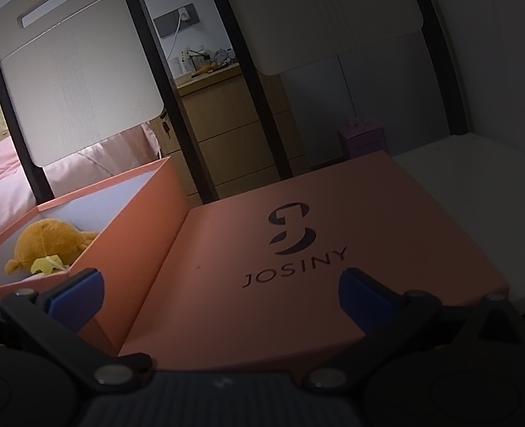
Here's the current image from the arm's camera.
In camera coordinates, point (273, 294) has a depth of 29.4 cm.
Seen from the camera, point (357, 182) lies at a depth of 43.9 cm.
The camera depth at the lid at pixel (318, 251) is 33.0 cm.
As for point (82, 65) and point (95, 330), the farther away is point (82, 65).
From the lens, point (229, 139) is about 104.1 cm away.
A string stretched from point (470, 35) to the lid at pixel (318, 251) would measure 41.0 cm.
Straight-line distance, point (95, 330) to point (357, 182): 33.5 cm.
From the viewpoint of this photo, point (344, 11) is 48.7 cm away.
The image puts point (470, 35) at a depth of 43.1 cm.
